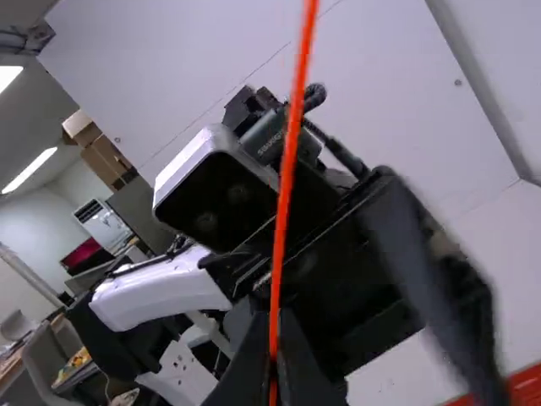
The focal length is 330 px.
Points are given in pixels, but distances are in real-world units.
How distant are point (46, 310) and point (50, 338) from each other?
145.6 centimetres

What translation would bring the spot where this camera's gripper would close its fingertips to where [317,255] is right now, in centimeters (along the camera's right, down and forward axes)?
(2.0, -1.3, 5.3)

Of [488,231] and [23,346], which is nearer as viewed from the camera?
[488,231]

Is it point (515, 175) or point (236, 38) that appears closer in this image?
point (236, 38)

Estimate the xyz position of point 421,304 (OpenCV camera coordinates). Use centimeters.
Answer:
(4.5, 3.0, 10.0)

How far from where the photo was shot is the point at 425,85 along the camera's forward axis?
29.88 inches

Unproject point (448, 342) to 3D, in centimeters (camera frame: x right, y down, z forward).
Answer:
(4.7, 3.6, 8.7)

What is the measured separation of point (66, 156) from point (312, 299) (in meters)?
5.385

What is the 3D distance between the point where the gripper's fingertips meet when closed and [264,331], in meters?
0.018

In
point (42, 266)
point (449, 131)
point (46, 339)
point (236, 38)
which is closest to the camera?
point (236, 38)

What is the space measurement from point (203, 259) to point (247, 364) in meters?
0.223

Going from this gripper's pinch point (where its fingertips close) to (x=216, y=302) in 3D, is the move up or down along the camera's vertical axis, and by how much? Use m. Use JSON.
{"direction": "down", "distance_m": 0.048}

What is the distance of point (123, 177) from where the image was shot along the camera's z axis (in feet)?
9.013

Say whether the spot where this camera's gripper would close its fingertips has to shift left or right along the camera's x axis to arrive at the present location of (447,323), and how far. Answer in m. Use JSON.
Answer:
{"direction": "right", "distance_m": 0.048}

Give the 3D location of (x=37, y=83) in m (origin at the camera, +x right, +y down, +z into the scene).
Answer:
(-2.184, -1.153, 3.062)

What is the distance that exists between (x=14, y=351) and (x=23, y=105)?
2.257 metres

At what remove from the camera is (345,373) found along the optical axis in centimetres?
16.7

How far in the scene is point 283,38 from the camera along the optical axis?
2.406 ft

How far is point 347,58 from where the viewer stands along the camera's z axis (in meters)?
0.744

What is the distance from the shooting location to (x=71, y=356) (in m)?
2.211

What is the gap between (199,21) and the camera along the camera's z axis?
726 millimetres

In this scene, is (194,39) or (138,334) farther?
(194,39)

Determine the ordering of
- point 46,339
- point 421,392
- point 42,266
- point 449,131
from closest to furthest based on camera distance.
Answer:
point 421,392, point 449,131, point 46,339, point 42,266

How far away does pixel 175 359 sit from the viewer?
1.376ft

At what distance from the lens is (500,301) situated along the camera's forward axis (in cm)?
60.7

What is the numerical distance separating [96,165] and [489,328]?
10.089 feet

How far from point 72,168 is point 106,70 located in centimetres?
497.1
